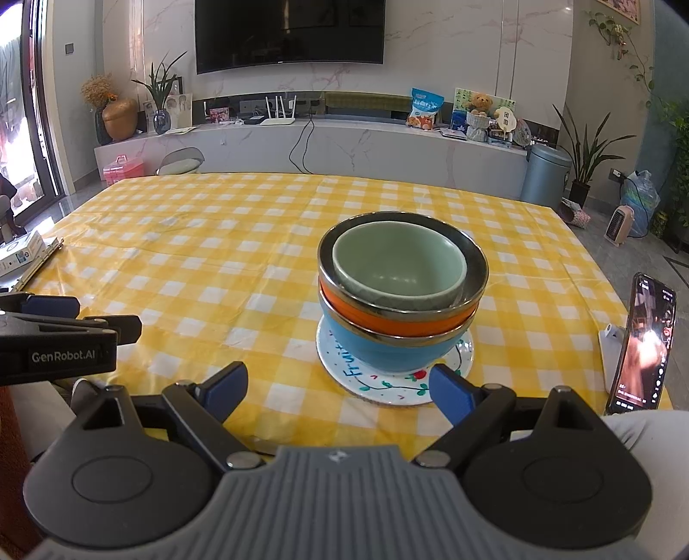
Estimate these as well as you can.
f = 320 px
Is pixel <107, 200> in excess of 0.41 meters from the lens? yes
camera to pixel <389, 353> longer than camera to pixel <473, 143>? no
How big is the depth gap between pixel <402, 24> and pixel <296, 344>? about 1.048 meters
